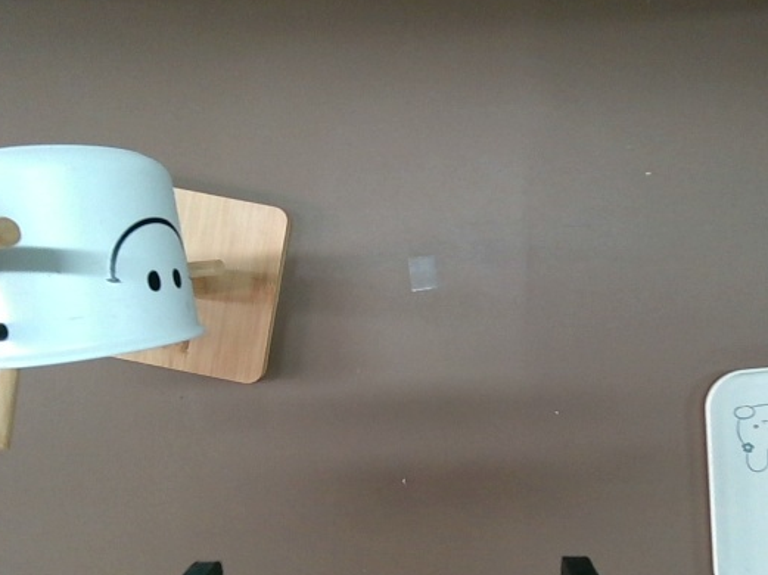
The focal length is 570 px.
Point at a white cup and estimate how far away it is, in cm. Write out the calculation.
Location: (95, 283)
Edges: (57, 147), (94, 357)
Apparent size = sqrt((94 - 57)**2 + (357 - 147)**2) = 213 px
Actual size ~ 8.9 cm
Depth = focal length * actual size / apparent size = 570 * 8.9 / 213 = 23.8 cm
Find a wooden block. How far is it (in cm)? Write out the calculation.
Location: (236, 232)
Edges: (191, 372), (226, 197)
Apparent size = sqrt((226 - 191)**2 + (372 - 197)**2) = 178 px
Actual size ~ 16.2 cm
Depth = focal length * actual size / apparent size = 570 * 16.2 / 178 = 51.9 cm
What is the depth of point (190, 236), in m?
0.511
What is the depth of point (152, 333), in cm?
25.8
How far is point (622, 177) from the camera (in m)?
0.504
